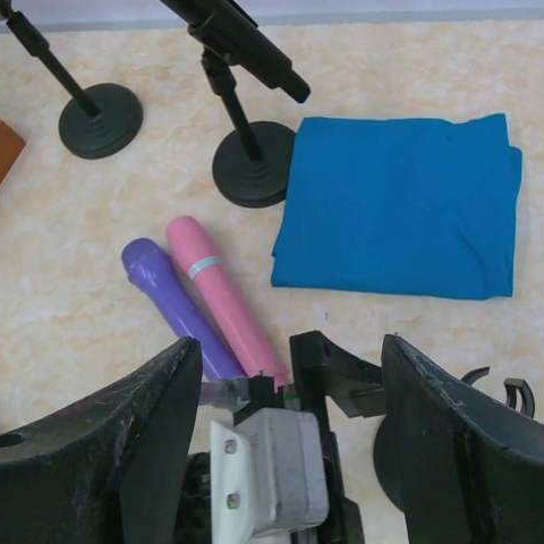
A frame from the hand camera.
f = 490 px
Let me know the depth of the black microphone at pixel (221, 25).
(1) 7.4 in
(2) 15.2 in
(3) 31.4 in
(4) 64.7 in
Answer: 2
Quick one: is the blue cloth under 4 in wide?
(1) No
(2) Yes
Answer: 1
